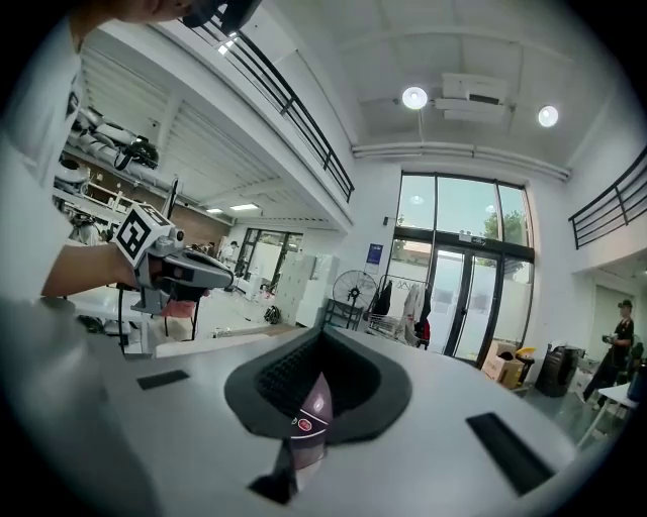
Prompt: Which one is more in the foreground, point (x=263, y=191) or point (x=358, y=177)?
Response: Point (x=263, y=191)

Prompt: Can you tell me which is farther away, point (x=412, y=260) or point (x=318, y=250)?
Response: Point (x=318, y=250)

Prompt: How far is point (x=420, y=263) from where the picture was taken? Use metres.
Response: 2.99 m

